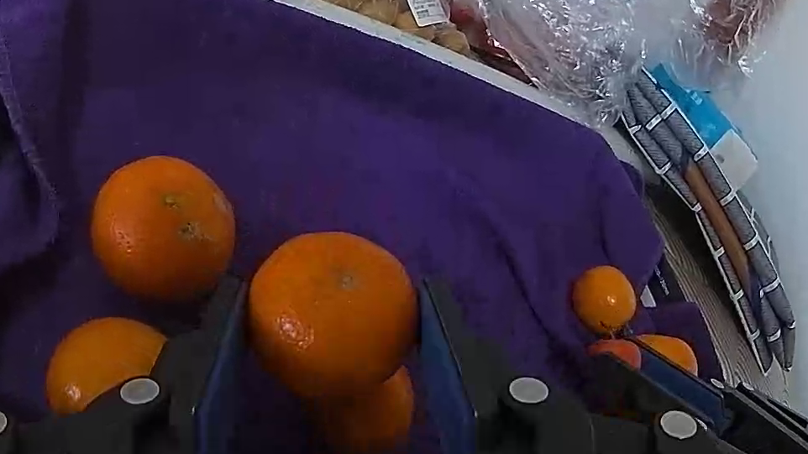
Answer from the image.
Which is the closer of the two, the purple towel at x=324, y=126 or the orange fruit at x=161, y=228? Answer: It's the orange fruit.
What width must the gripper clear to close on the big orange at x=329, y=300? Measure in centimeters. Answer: Probably around 3.7 cm.
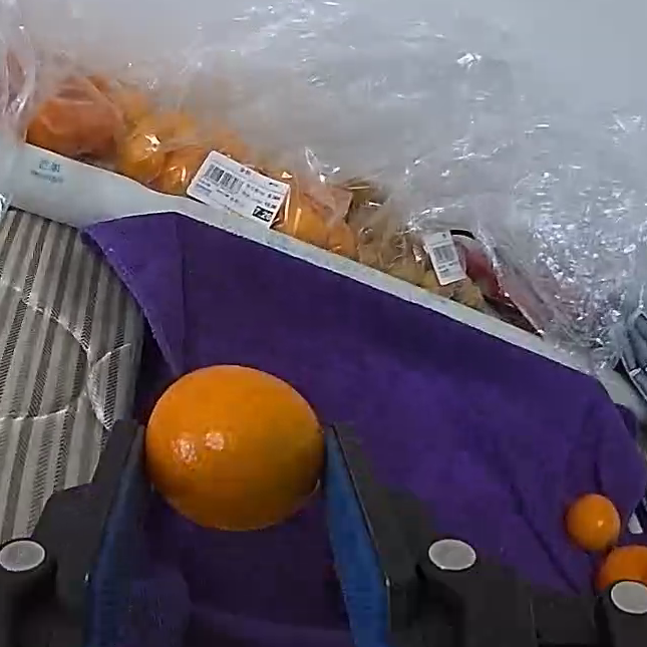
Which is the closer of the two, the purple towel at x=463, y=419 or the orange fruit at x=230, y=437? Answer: It's the orange fruit.
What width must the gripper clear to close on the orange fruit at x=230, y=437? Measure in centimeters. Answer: Probably around 3.4 cm.
